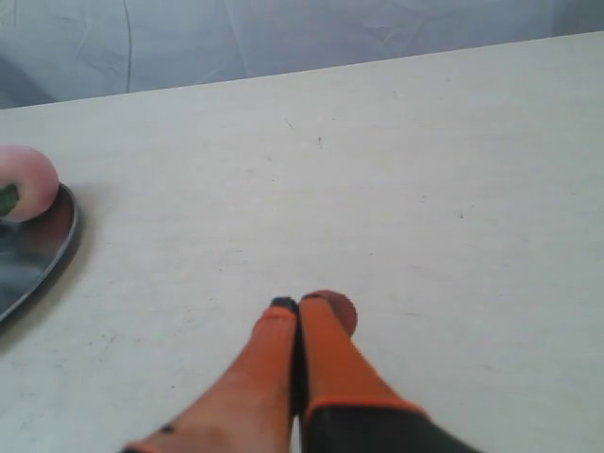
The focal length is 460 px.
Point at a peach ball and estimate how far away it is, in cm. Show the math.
Position in the image: (24, 182)
Endpoints: (29, 147), (29, 219)
Apparent size = 219 − 147 = 72 px
Real size ≈ 7.1 cm
Depth = focal length × real size / apparent size = 460 × 7.1 / 72 = 45.4 cm
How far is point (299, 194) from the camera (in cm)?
43.7
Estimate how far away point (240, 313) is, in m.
0.342
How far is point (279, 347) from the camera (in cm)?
8.9
